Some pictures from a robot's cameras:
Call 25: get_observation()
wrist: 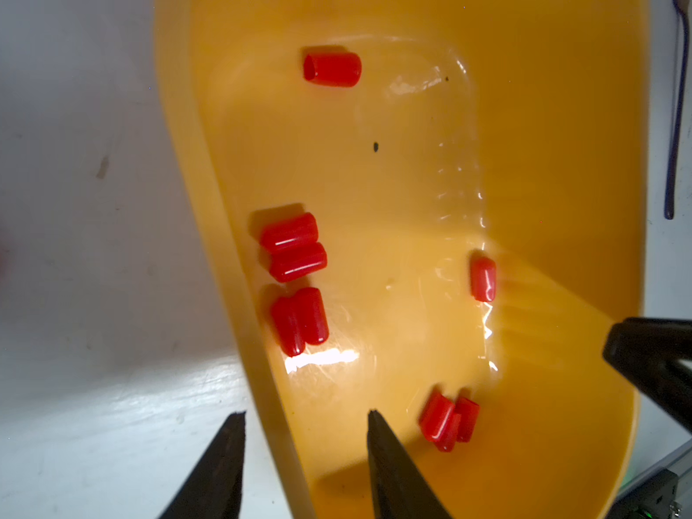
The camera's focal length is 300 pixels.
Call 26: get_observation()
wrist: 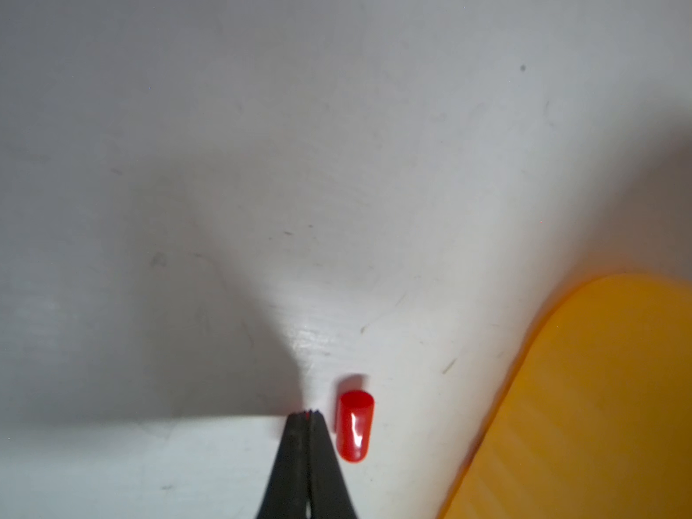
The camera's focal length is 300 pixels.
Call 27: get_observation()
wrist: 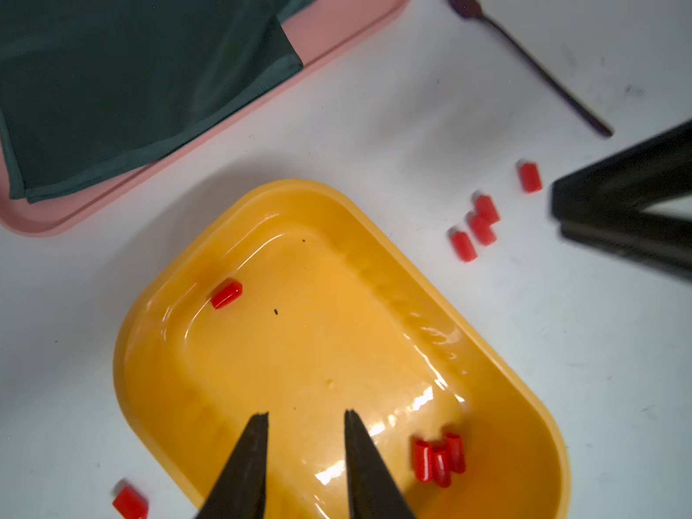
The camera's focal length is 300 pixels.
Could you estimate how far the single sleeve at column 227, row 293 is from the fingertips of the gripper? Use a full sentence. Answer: The separation between the fingertips and the single sleeve at column 227, row 293 measures 13.4cm.
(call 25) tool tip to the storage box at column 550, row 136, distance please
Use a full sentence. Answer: The storage box at column 550, row 136 is located 15.2cm from the end effector's fingertips.
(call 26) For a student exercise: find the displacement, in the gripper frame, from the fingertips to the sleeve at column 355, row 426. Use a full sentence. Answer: For the jaws to reach the sleeve at column 355, row 426, they need to travel 1.7cm right, 0.8cm down and 0.5cm forward.
